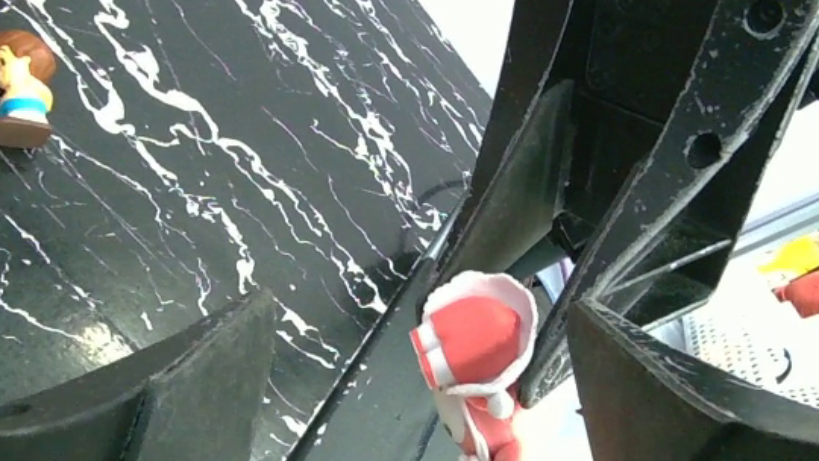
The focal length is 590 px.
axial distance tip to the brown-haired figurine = 137 mm
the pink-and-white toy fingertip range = 17 mm
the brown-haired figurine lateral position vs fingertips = left 173 mm
